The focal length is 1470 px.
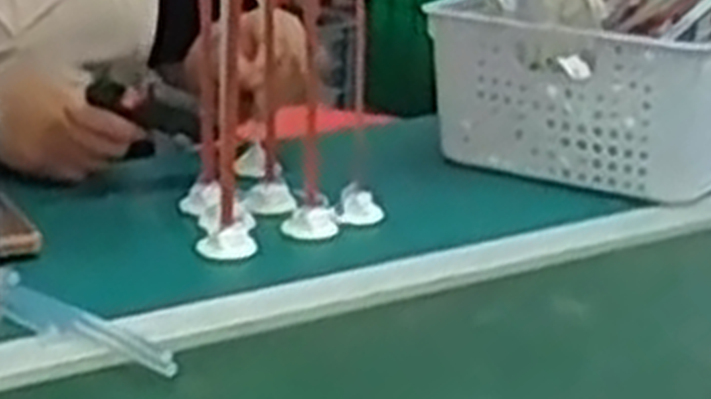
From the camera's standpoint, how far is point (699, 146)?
1125mm

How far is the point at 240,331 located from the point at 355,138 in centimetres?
26.6

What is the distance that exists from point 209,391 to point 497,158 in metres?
0.47

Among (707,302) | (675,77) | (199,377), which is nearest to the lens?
(199,377)

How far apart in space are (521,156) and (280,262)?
0.26 m

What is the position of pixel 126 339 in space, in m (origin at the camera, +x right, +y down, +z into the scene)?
(-0.129, 0.079, 0.837)

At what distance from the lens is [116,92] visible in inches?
44.15

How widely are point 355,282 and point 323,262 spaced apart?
0.09 metres

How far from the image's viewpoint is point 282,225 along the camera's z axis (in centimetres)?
104.1

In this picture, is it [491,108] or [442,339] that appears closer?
[442,339]

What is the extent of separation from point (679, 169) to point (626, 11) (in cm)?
15.6

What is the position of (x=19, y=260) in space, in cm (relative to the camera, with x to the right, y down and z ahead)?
(-22.8, 4.1, 100.2)

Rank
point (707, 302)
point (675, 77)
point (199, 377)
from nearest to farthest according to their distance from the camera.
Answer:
point (199, 377) < point (707, 302) < point (675, 77)

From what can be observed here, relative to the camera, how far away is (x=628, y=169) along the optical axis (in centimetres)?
113.3

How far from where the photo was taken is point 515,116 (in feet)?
3.90

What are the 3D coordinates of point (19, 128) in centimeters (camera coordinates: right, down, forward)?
(-25.3, -5.3, 110.5)

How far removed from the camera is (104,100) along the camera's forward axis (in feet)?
3.69

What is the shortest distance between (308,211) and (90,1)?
374 millimetres

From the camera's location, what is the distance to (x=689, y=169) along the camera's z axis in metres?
1.12

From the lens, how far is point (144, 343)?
0.83 m

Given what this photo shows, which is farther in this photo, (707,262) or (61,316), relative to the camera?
(707,262)

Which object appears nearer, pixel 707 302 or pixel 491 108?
pixel 707 302

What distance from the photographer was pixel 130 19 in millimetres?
1329
